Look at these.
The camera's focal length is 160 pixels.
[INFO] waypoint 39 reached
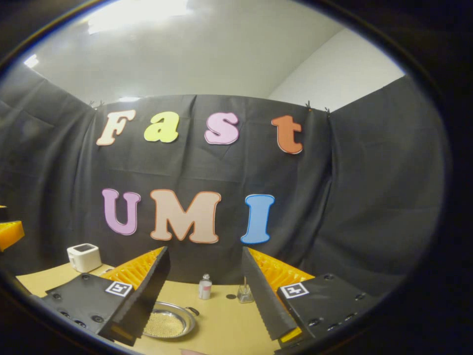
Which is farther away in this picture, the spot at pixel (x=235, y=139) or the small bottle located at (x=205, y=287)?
spot at pixel (x=235, y=139)

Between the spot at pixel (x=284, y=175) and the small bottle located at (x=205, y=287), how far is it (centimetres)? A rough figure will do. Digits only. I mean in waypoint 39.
79

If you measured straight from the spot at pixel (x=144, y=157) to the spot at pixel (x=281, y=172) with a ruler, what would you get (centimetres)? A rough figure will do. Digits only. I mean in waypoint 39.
78

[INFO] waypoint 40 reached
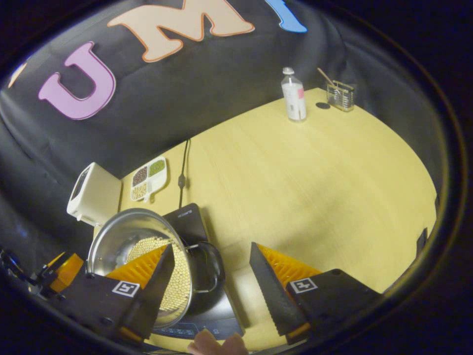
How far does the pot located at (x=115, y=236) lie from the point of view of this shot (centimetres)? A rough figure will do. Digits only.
21

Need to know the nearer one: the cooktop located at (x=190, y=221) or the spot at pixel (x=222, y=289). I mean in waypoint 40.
spot at pixel (x=222, y=289)

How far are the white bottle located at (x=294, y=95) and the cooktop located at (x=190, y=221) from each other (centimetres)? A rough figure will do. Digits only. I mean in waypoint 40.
44

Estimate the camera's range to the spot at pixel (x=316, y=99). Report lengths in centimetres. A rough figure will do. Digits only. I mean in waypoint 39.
115

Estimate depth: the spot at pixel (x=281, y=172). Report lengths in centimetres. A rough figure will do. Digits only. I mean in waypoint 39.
89

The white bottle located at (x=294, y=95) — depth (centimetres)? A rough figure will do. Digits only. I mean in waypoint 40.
36

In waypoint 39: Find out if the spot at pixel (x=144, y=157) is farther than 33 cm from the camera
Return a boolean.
True

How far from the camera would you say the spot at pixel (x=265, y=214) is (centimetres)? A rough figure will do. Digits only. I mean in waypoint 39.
84

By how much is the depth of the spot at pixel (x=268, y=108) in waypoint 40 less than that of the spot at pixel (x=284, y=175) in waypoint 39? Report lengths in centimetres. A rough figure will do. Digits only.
36

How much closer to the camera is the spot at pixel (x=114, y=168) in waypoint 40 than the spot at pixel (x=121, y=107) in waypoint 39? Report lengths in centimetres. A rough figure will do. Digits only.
30

